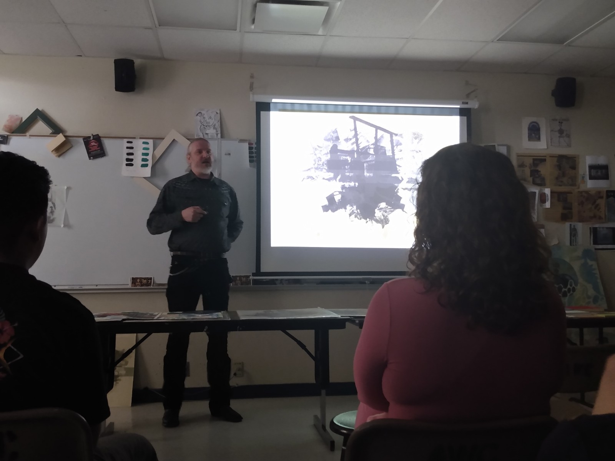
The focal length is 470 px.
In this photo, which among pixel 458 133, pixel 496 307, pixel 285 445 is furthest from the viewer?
pixel 458 133

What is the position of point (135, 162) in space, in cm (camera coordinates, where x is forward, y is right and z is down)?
(330, -122, -48)

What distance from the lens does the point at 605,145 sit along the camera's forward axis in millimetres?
3785

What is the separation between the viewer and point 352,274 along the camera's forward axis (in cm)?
342

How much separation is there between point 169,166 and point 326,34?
1419 mm

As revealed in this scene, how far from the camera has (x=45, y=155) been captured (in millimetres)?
3250

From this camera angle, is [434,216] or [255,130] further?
[255,130]

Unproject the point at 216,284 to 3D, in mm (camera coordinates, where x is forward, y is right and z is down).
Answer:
(2891, -564, 335)

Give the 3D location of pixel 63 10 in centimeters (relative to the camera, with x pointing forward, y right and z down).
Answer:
(272, -142, -128)

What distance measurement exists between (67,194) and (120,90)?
822mm

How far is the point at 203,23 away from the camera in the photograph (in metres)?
2.90

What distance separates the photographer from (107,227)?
3.27m

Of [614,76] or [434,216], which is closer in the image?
[434,216]

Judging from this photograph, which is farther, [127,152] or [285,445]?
[127,152]

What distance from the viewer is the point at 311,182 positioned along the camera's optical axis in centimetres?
339

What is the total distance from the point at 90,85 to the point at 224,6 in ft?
4.17

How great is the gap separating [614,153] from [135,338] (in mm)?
3981

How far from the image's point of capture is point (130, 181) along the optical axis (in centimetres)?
331

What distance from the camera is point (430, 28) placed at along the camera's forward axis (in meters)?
2.98

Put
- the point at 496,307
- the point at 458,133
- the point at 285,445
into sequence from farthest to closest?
1. the point at 458,133
2. the point at 285,445
3. the point at 496,307

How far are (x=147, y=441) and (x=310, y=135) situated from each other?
264cm

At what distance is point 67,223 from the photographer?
3.25 meters

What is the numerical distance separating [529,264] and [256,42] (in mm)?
2678
